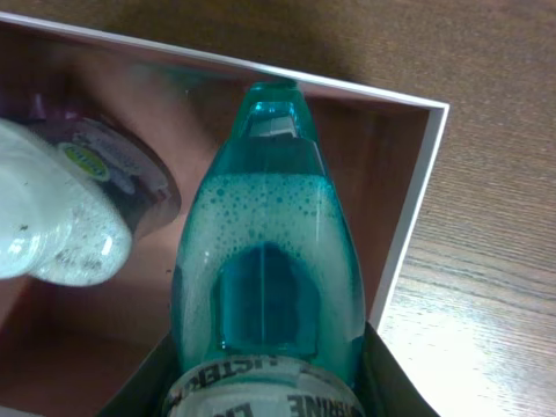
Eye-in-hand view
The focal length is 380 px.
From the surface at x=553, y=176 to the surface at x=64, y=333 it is 0.34 meters.
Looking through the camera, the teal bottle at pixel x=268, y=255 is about 0.07 meters away.
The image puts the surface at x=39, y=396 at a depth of 0.20 meters.
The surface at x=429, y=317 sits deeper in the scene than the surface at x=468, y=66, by 0.04 meters.
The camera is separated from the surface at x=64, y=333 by 0.25 meters.
